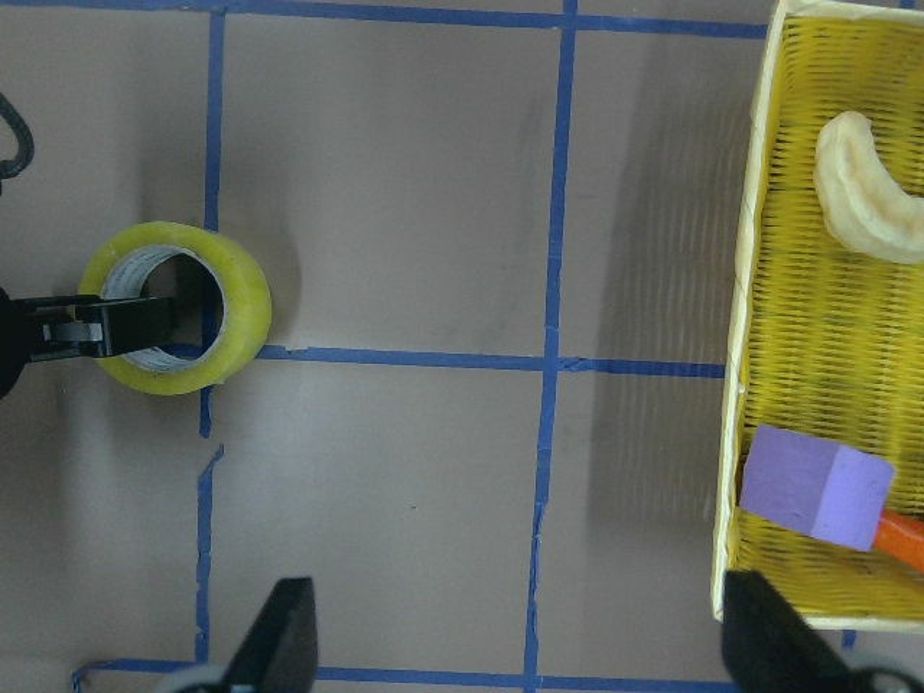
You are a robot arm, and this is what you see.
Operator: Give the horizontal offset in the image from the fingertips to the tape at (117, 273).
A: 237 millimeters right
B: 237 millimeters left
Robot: B
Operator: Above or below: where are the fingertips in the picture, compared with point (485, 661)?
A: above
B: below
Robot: A
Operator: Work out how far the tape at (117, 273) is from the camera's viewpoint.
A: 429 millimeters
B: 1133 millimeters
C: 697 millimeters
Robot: A
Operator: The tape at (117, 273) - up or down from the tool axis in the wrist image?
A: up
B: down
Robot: A
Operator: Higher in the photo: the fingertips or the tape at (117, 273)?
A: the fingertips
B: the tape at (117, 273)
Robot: B
